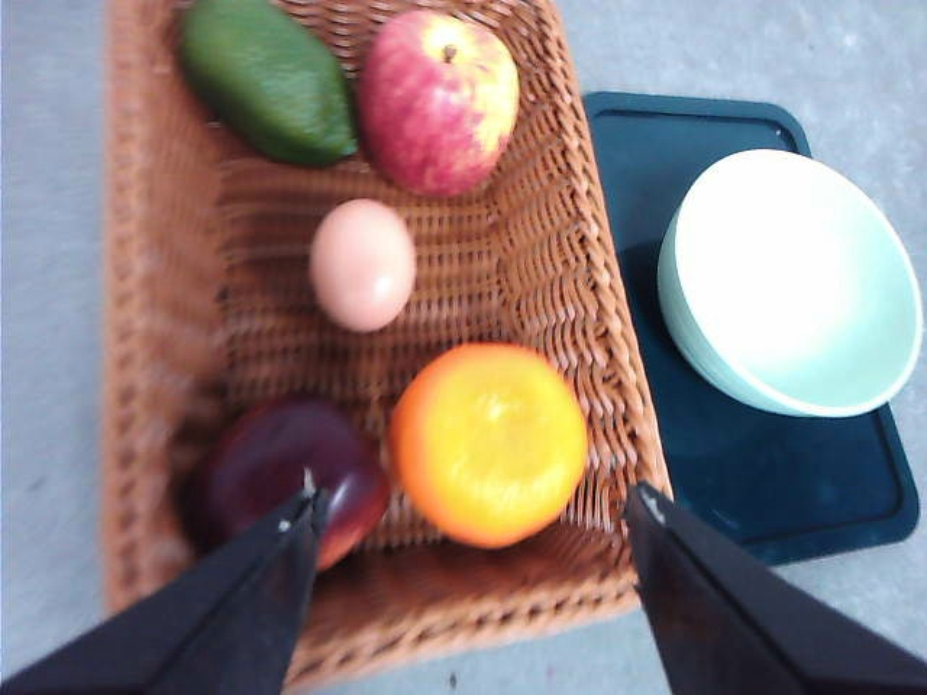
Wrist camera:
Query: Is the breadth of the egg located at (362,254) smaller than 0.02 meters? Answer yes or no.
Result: No.
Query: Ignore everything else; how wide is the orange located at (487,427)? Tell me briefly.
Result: For the orange located at (487,427), the width is 0.074 meters.
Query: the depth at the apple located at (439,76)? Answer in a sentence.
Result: The camera sees the apple located at (439,76) at a depth of 0.267 meters.
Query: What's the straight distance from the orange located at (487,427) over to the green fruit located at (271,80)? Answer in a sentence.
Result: distance from the orange located at (487,427) to the green fruit located at (271,80) is roughly 0.167 meters
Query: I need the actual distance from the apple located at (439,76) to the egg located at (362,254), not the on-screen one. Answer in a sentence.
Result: The 3D distance between the apple located at (439,76) and the egg located at (362,254) comes to 0.078 meters.
